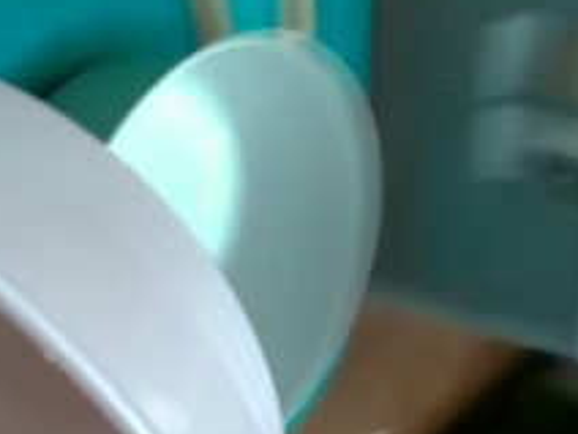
> Report the depth value at point column 107, row 72.
221 mm
> Report the depth value at point column 568, row 162.
306 mm
> Report the depth value at point column 219, row 326.
89 mm
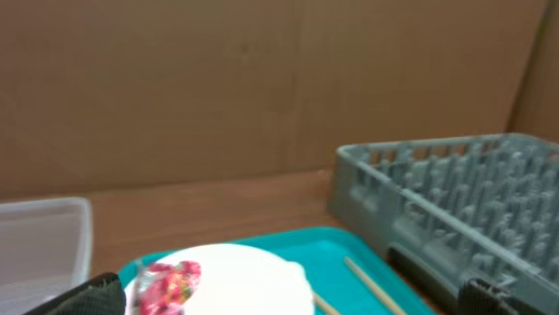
> Report the depth value at point column 120, row 219.
505 mm
> Report the depth value at point column 45, row 133.
529 mm
> Report the depth value at point column 237, row 286.
382 mm
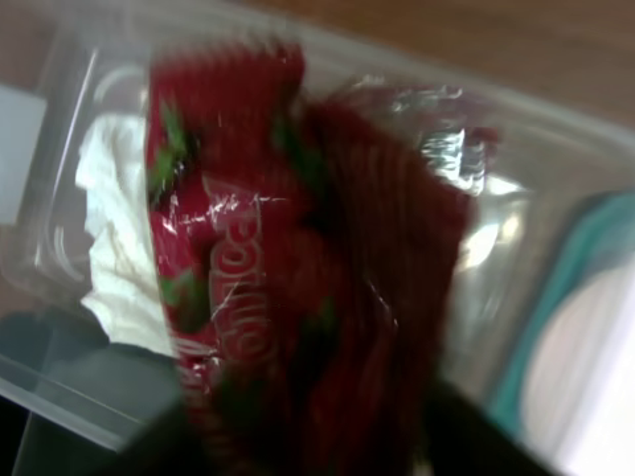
> Report the depth value at point column 547, row 42.
247 mm
> Report the depth value at point column 50, row 261.
310 mm
> Report the depth value at point column 91, row 56.
292 mm
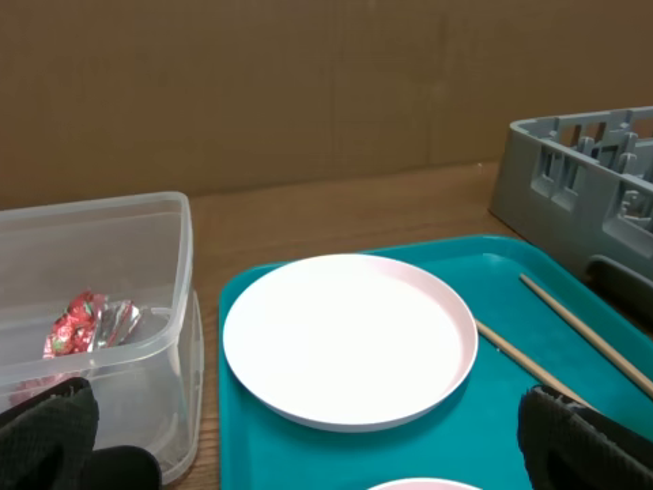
> Report the depth value at point column 591, row 253.
396 mm
> Report the depth value at point column 467, row 229.
502 mm
> Report the depth value at point column 308, row 406.
283 mm
